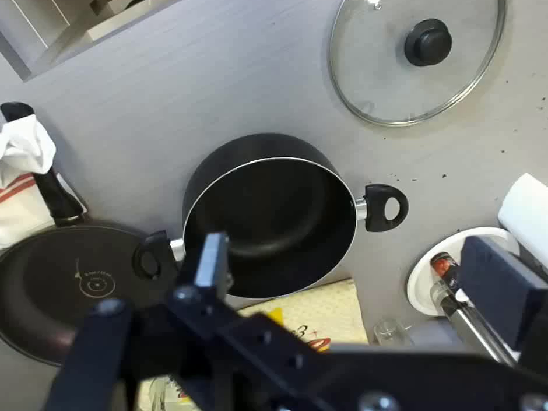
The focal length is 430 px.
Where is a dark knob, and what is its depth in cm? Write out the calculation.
Pixel: (428, 44)
Opposite edges: (417, 24), (437, 63)
Span in pixels = √((437 − 417)² + (63 − 24)²) = 44 px
Physical span ≈ 5.9 cm
Distance = focal length × physical span / span in pixels = 430 × 5.9 / 44 = 57.7 cm
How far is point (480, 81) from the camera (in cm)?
64.0
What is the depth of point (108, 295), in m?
0.723
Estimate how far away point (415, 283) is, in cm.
85.1
